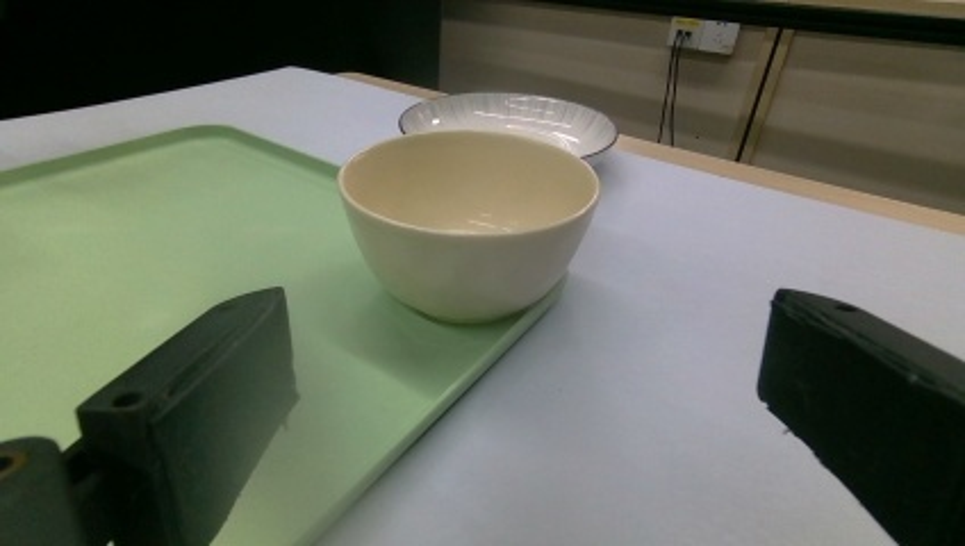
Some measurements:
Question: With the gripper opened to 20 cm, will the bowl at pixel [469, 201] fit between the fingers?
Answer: yes

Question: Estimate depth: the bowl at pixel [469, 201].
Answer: 29.2 cm

